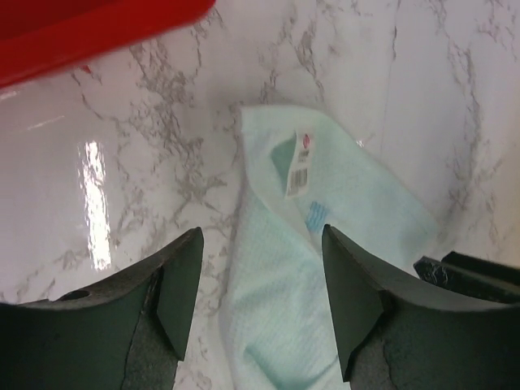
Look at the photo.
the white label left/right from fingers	right by 1.3 inches
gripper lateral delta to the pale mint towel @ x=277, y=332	right by 0.5 inches
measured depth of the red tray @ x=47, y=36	4.5 inches
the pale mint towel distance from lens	10.6 inches
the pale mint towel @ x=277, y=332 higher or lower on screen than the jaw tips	lower
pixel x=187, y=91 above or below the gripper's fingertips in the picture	above
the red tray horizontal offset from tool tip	left by 3.1 inches
